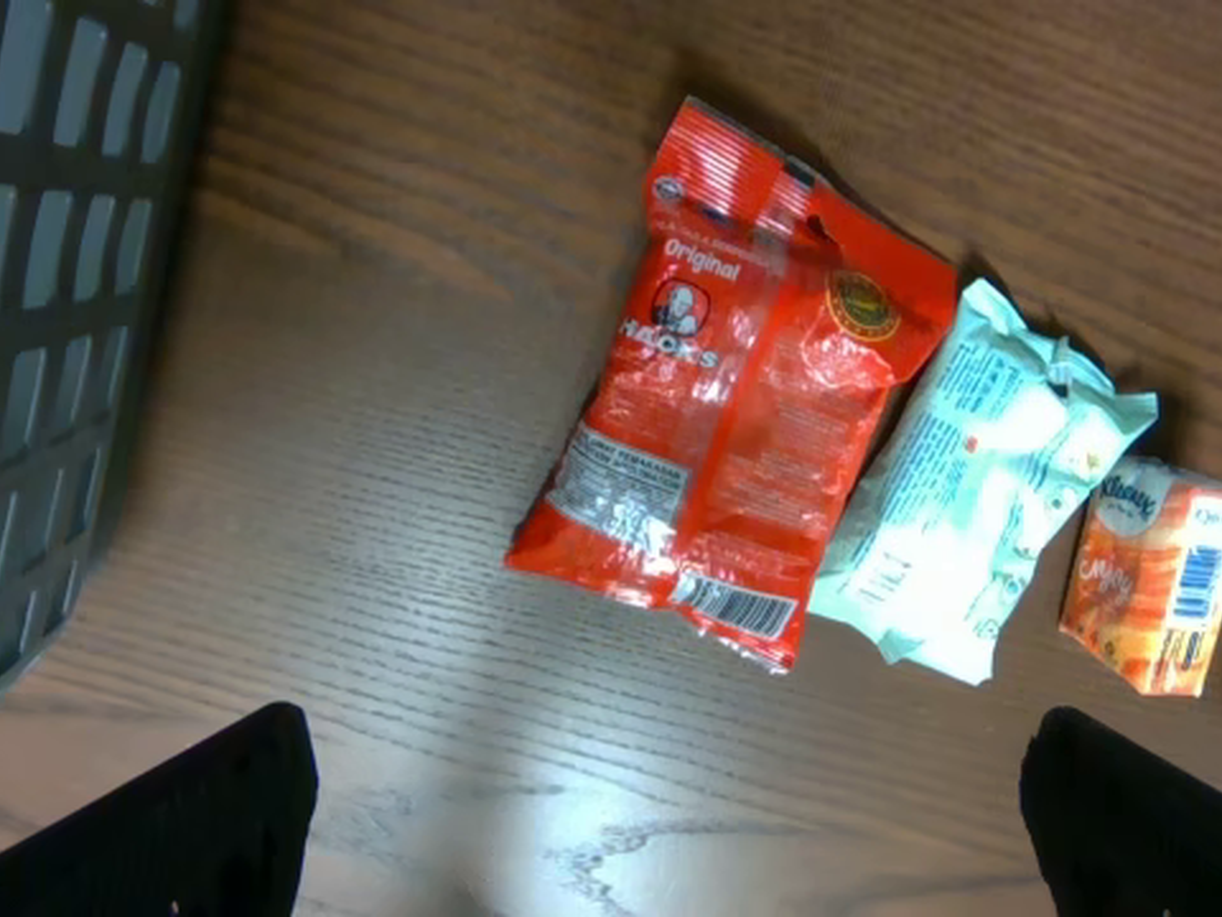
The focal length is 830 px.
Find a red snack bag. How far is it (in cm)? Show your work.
Location: (790, 306)
Opposite edges: (660, 605), (824, 183)
Apparent size = √((824 - 660)² + (605 - 183)²) = 453 px
Physical size ≈ 15.0 cm
Depth = focal length · physical size / apparent size = 830 · 15.0 / 453 = 27.5 cm
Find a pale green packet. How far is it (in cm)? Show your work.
Location: (1017, 434)
Opposite edges: (875, 639), (1066, 344)
Apparent size = √((1066 - 875)² + (639 - 344)²) = 351 px
Physical size ≈ 12.6 cm
Depth = focal length · physical size / apparent size = 830 · 12.6 / 351 = 29.8 cm
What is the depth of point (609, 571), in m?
0.28
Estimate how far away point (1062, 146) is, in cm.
28.8
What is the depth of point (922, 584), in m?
0.29
